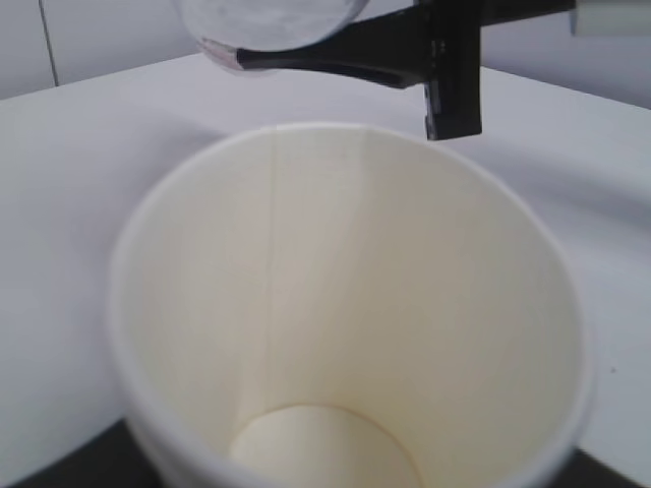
**Question:** If I'm looking through this camera, how far away is the spot at pixel x=352, y=465? No need to be exact.
**Answer:** Maybe 6 in.

**Question:** which of the spot at pixel x=93, y=122 and the spot at pixel x=405, y=114 does the camera see from farther away
**Answer:** Probably the spot at pixel x=405, y=114.

**Question:** Figure out whether the spot at pixel x=73, y=60 or the spot at pixel x=46, y=149 is nearer the camera.
**Answer:** The spot at pixel x=46, y=149 is the nearer one.

